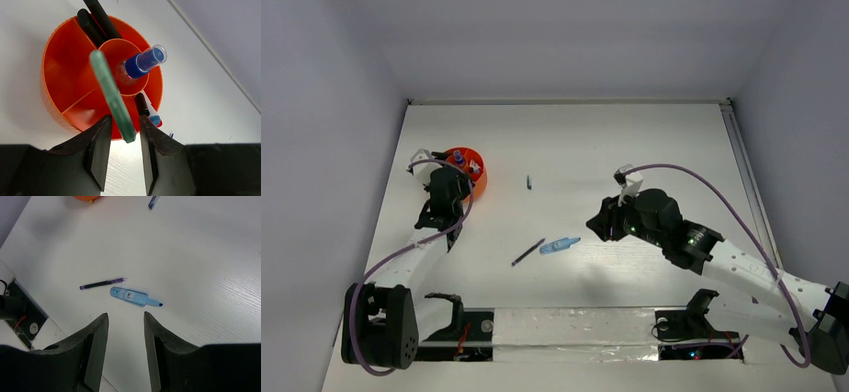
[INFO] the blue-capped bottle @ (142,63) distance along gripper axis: 3.8 cm
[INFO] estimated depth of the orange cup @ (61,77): 23.5 cm
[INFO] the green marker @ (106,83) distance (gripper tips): 4.4 cm
